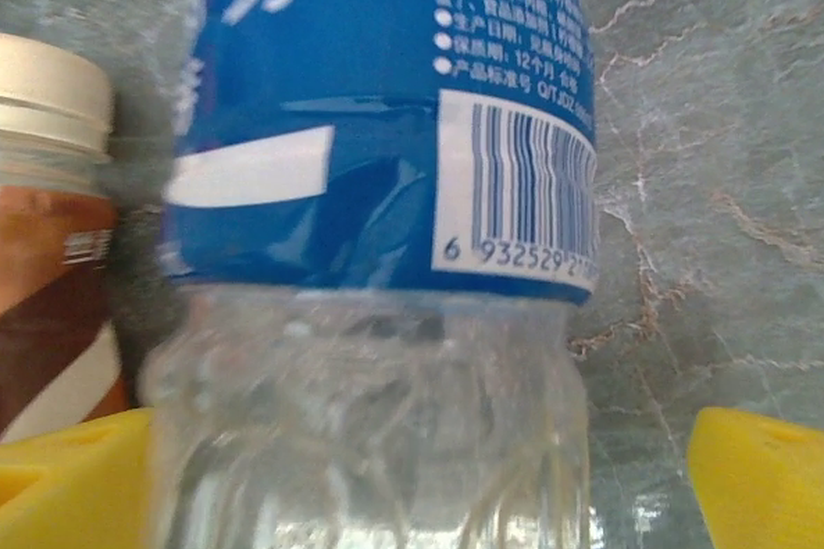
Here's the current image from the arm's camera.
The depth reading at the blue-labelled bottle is 0.05m.
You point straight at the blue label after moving 0.01m to the left and 0.06m up.
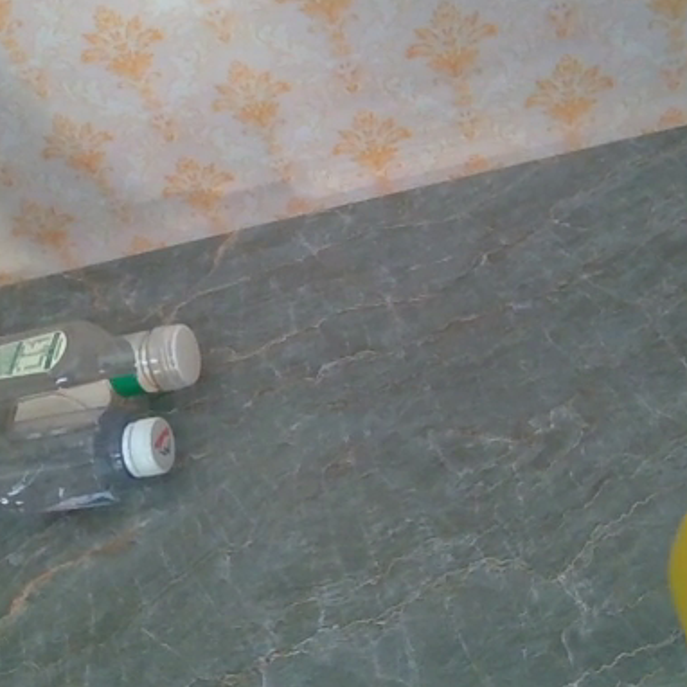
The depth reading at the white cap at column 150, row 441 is 0.39m.
